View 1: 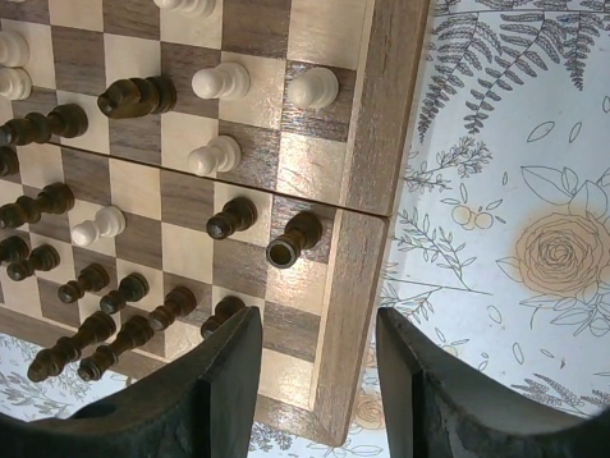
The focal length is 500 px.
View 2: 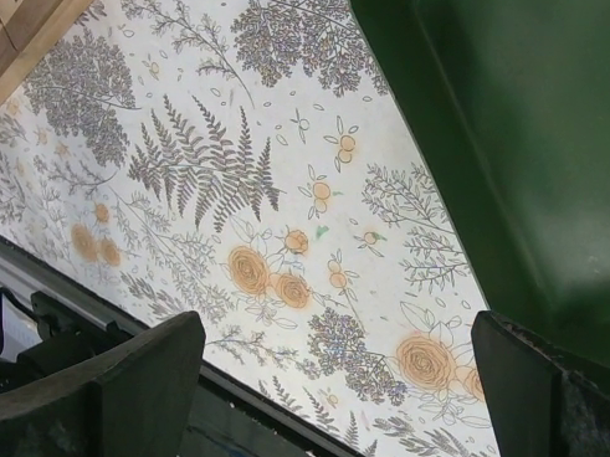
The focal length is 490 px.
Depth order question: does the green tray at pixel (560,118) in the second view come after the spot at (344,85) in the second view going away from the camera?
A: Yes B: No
B
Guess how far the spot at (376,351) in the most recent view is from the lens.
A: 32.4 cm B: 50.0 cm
A
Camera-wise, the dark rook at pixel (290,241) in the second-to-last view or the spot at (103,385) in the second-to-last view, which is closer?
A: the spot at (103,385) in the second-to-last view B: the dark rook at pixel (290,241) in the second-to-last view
B
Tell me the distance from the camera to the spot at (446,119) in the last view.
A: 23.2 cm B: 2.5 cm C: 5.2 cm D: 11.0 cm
A
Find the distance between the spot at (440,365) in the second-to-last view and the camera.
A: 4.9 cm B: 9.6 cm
B
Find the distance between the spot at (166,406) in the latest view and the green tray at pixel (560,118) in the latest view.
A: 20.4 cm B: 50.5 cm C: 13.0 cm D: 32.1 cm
A
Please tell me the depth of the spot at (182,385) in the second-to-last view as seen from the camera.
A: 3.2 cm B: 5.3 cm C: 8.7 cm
C
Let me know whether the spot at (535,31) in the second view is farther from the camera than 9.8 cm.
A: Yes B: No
A
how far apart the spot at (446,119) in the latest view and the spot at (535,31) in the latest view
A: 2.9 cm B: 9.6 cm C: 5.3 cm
C
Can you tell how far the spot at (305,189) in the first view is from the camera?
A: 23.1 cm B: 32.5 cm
A
